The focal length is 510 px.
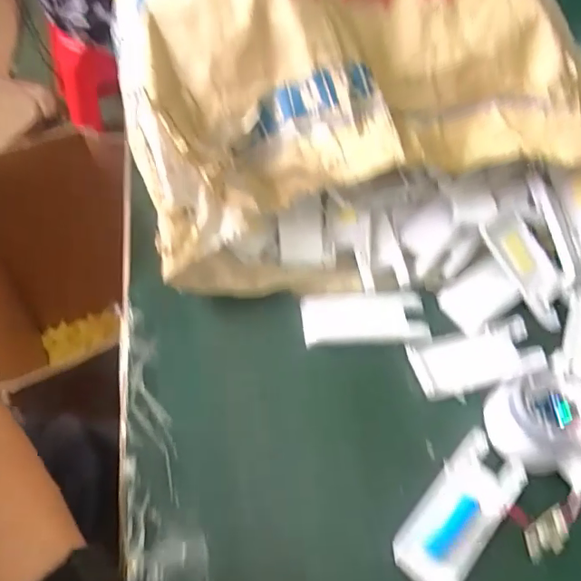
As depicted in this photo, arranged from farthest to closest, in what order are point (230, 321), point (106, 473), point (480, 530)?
point (106, 473)
point (230, 321)
point (480, 530)

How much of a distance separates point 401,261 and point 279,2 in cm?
23.0

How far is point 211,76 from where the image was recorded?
1.343 feet

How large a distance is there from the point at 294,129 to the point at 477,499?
0.298 metres

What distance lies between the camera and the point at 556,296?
453 mm

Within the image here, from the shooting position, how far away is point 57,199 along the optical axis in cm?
105.7

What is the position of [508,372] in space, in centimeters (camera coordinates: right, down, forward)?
(16.7, 6.3, 41.4)

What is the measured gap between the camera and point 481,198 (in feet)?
1.520

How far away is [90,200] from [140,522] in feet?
2.786

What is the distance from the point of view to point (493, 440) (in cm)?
39.0

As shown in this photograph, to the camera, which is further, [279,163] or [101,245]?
[101,245]

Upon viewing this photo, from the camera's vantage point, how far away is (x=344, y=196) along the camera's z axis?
46.4cm

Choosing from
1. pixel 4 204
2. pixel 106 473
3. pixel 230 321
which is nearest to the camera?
pixel 230 321

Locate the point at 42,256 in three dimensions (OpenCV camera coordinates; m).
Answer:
(-0.587, -0.081, 1.170)

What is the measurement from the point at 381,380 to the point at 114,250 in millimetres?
898

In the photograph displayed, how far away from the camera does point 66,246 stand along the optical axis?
1.146m

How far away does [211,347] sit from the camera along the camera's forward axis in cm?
42.0

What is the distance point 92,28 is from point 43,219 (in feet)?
1.474

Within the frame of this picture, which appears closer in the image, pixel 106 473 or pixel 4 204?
pixel 106 473

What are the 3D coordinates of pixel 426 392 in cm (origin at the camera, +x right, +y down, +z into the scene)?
(10.3, 7.8, 40.7)

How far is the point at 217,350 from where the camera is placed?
420 mm

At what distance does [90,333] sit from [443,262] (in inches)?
38.32
